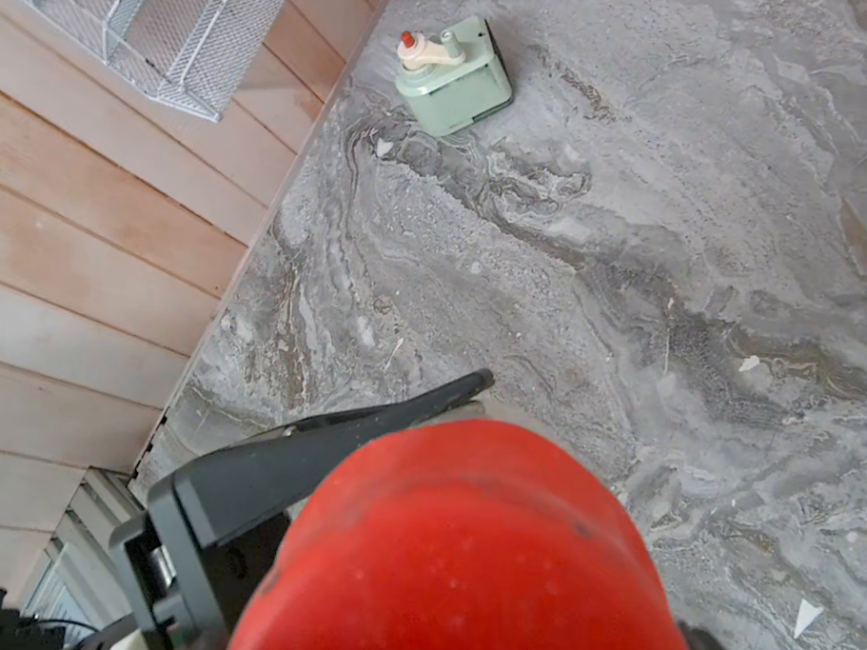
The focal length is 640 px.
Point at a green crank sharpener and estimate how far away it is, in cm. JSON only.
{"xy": [450, 81], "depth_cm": 52.4}
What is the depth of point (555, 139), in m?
0.527
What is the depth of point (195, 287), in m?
0.719
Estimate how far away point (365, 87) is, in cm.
67.3
